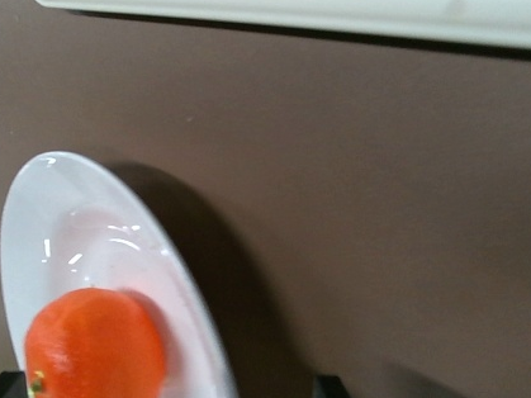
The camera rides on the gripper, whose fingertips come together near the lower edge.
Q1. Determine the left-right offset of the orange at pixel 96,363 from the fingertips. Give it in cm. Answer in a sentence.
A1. The left/right displacement of the orange at pixel 96,363 relative to the tool tip is 3.8 cm left.

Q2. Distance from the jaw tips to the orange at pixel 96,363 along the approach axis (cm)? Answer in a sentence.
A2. The approach-axis offset between the TCP and the orange at pixel 96,363 is 5.2 cm.

